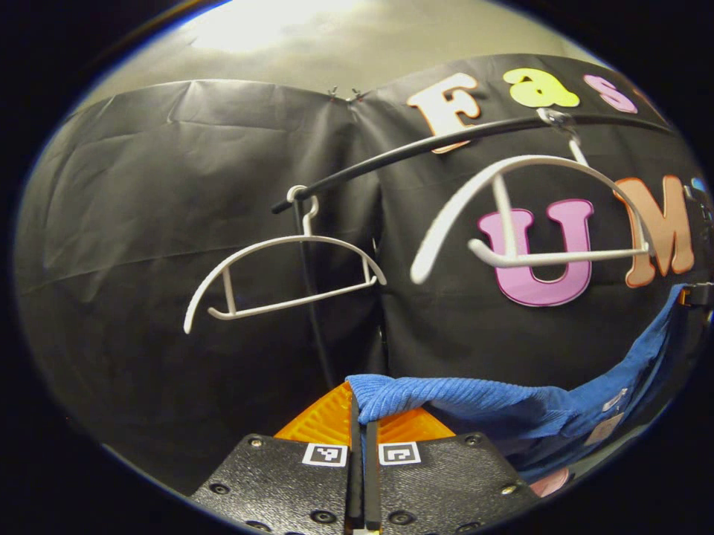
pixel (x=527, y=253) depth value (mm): 478
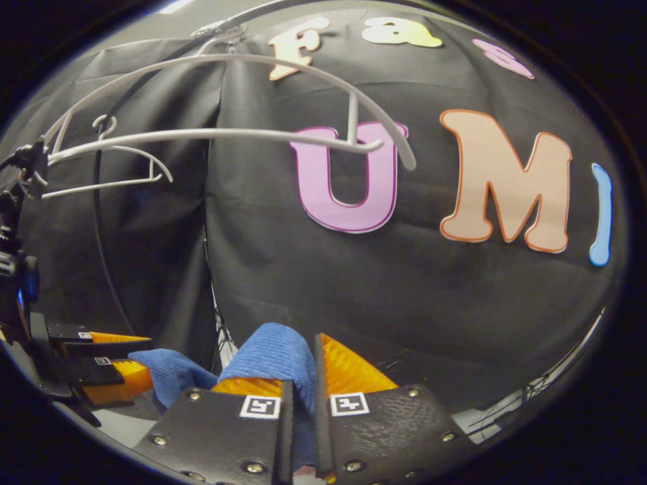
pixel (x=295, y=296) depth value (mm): 596
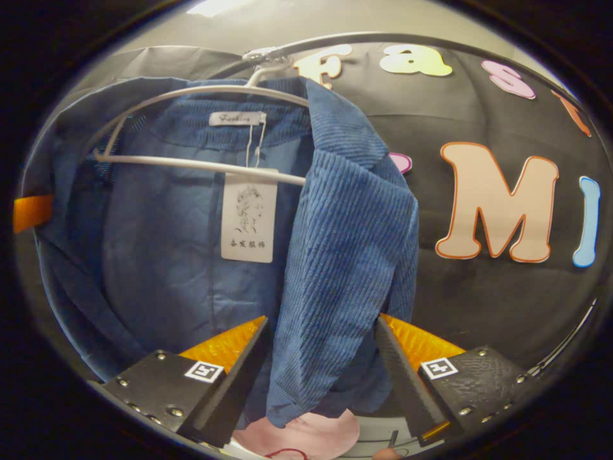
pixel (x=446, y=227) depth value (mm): 372
